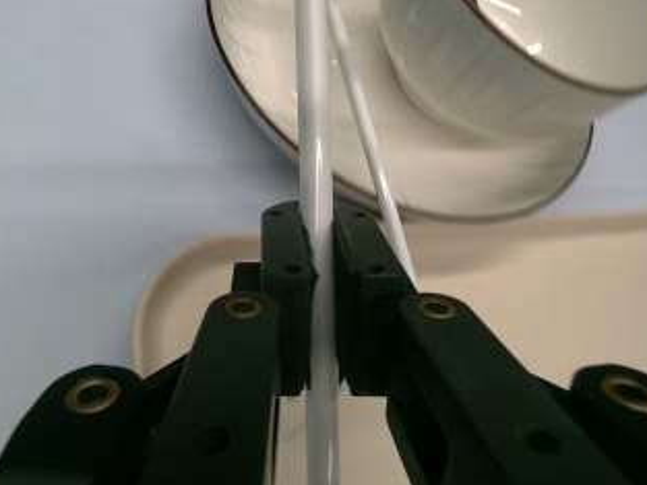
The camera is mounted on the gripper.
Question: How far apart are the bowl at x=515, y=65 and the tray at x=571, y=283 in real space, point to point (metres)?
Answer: approx 0.112 metres

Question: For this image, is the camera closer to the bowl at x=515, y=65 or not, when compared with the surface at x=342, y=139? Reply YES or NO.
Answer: YES

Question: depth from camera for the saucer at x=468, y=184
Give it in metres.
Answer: Close to 0.204 metres.

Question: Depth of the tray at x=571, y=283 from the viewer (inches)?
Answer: I'd say 8.3 inches.

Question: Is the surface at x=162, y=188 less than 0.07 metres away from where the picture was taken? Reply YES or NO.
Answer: NO

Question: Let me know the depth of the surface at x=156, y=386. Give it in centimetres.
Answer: Roughly 5.9 centimetres.

